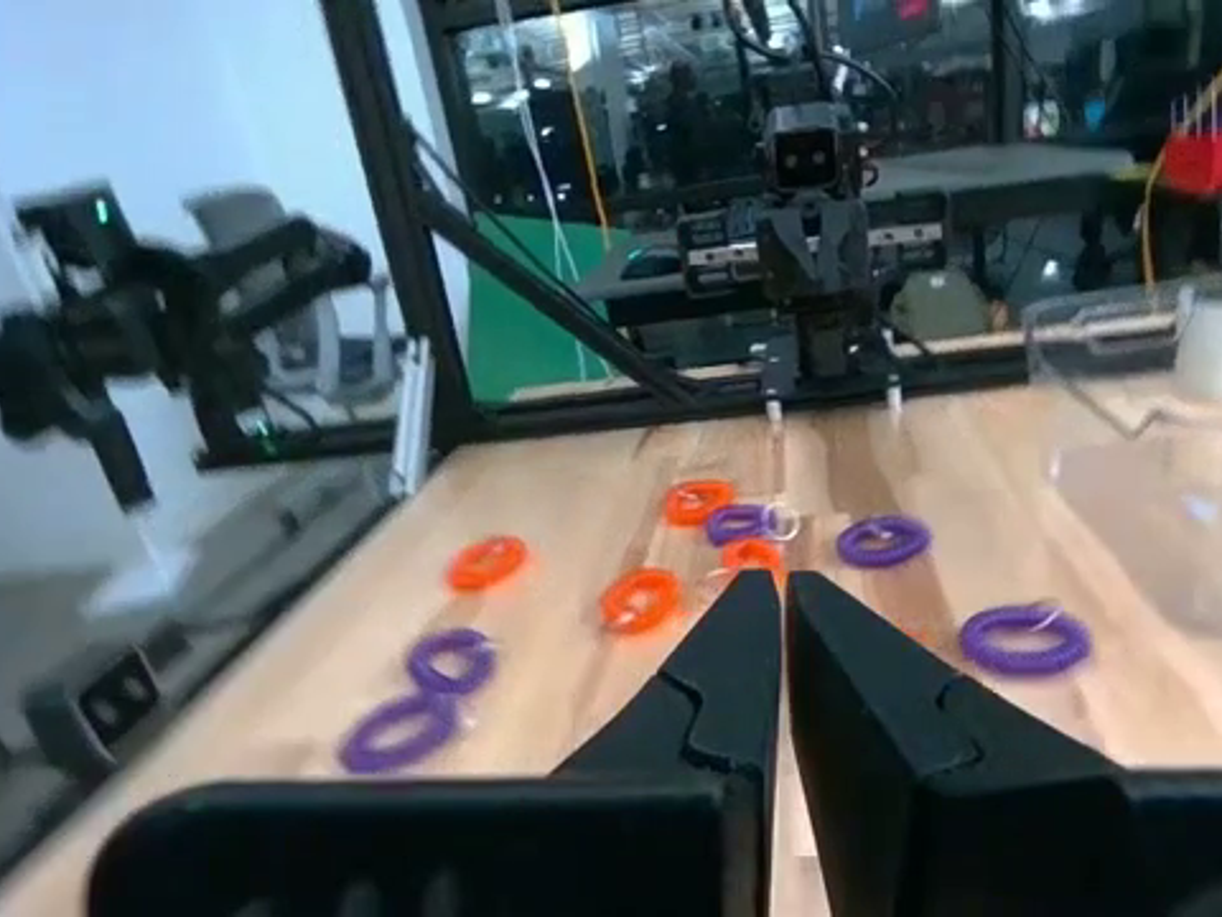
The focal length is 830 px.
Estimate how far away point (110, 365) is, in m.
0.651
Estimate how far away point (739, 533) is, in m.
0.536
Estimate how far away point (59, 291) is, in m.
0.652
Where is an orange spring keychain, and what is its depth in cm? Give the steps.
Position in the image: (693, 497)
Edges: (665, 503), (729, 503)
Apparent span = 729 − 665 = 64 px
Physical span ≈ 4.7 cm
Depth = focal length × physical span / apparent span = 830 × 4.7 / 64 = 61.0 cm
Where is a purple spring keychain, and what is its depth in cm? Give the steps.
Position in the image: (1034, 620)
Edges: (961, 639), (1088, 639)
Apparent span = 1088 − 961 = 127 px
Physical span ≈ 5.7 cm
Depth = focal length × physical span / apparent span = 830 × 5.7 / 127 = 37.3 cm
